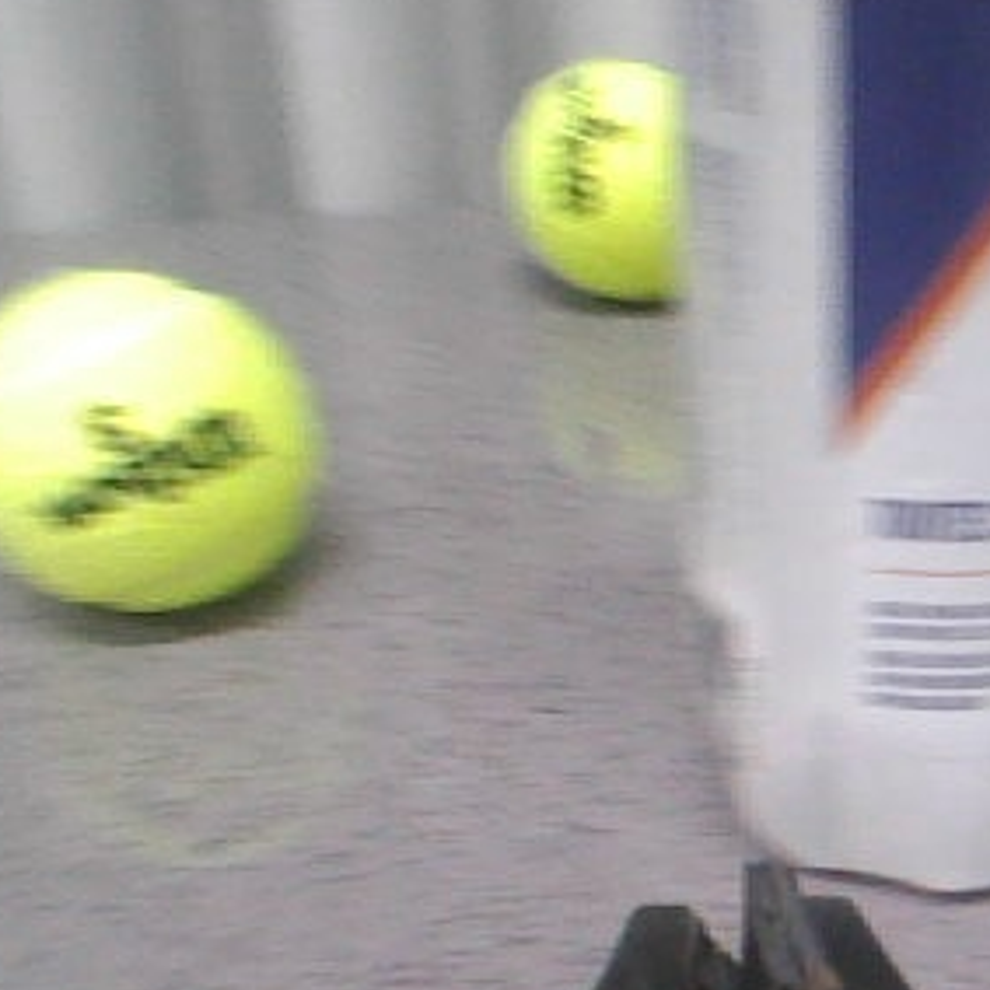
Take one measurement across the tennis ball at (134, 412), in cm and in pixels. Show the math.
Physical size ≈ 6.4 cm
Endpoints: (103, 602), (157, 278)
Size in the image = √((157 - 103)² + (602 - 278)²) = 328 px
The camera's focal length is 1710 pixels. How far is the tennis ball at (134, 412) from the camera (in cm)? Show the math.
Distance = focal length · physical size / size in the image = 1710 · 6.4 / 328 = 33.4 cm
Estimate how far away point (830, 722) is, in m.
0.26
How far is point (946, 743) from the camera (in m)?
0.26
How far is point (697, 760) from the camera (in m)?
0.31
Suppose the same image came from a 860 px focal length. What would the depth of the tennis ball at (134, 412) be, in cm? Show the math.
Distance = focal length · physical size / size in the image = 860 · 6.4 / 328 = 16.8 cm
